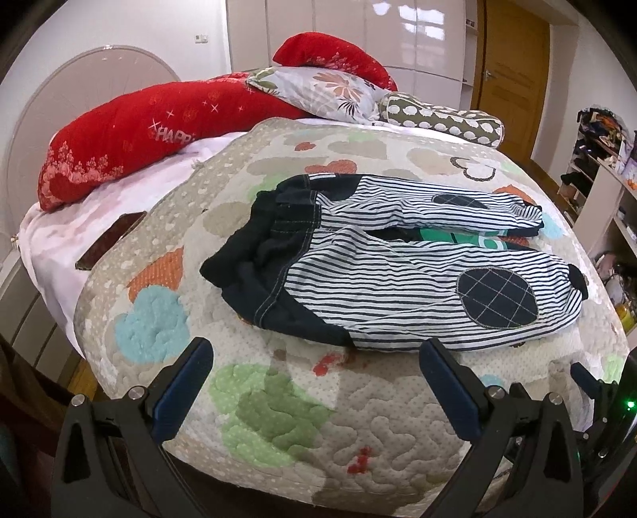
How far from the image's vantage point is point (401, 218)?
26.4 cm

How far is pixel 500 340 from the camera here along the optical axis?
16.7 centimetres

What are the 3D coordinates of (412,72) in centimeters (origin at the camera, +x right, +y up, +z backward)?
(81.1, 164.5, -146.0)

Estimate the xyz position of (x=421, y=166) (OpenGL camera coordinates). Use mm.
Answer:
(210, 202, -426)

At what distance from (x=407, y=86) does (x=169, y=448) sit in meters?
2.398

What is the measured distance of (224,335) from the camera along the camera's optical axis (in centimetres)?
19.7

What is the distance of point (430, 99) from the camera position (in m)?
1.586

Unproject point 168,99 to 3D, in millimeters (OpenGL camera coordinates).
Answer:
(-422, 481, -481)

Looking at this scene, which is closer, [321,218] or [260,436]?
[260,436]

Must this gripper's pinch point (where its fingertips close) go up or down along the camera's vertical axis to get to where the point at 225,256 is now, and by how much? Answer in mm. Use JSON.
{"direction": "up", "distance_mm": 45}

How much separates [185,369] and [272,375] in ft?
0.345

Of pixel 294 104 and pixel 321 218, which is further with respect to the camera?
pixel 294 104

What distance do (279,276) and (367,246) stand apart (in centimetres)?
9.8

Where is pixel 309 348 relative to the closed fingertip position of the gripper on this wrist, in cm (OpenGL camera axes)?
(-0.5, -3.0, -5.8)

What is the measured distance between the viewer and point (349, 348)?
0.186m

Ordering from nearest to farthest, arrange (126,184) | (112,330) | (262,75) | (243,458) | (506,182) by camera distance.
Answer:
(243,458) → (112,330) → (506,182) → (126,184) → (262,75)

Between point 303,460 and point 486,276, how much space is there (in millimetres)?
252

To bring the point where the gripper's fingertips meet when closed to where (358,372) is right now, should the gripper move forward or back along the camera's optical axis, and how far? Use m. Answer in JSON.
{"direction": "forward", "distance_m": 0.043}

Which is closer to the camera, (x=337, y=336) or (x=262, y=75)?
(x=337, y=336)

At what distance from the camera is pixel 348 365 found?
177 mm

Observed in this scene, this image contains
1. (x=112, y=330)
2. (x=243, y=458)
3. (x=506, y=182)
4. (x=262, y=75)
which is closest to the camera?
(x=243, y=458)

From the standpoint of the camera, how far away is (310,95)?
0.617m

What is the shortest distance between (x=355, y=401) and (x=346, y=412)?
0.011 m

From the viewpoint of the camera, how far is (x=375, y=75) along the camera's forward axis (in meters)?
0.762

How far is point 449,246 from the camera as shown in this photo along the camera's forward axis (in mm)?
252

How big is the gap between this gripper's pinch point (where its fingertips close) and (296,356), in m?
0.066

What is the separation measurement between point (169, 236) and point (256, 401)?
0.259 metres
